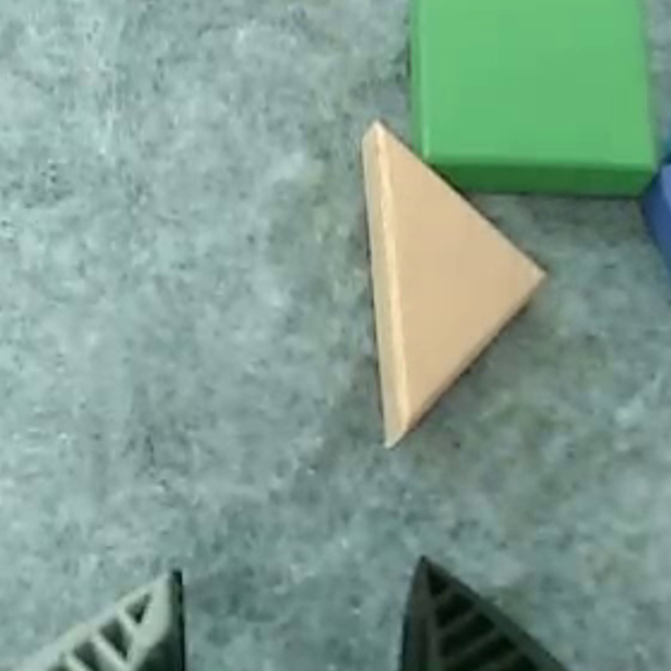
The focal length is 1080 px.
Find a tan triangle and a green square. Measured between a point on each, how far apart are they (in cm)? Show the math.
Tan triangle: at (454, 279), depth ≈ 15.3 cm
Green square: at (533, 97), depth ≈ 16.1 cm
Difference across the image ≈ 3.1 cm
Depth difference = 16.1 - 15.3 = 0.8 cm
Straight-line distance = √(difference across the image² + depth difference²) = √(3.1² + 0.8²) = 3.2 cm
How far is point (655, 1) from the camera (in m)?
0.180
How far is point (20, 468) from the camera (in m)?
0.150
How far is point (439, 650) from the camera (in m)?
0.117
